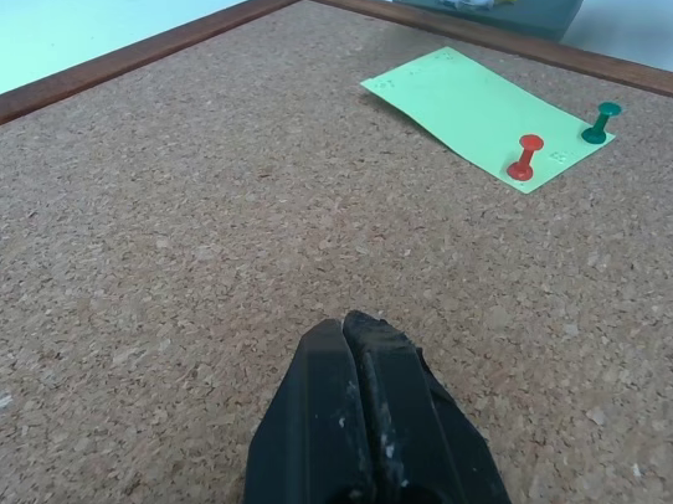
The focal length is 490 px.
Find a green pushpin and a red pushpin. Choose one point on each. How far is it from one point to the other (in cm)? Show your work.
Green pushpin: at (595, 134), depth ≈ 16.2 cm
Red pushpin: at (525, 158), depth ≈ 14.6 cm
Gap in the image plane ≈ 3.4 cm
Depth gap = 16.2 - 14.6 = 1.6 cm
Total distance = √(gap in the image plane² + depth gap²) = √(3.4² + 1.6²) = 3.8 cm
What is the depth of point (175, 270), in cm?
12.5
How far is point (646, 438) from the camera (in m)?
0.094
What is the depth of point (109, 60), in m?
0.206
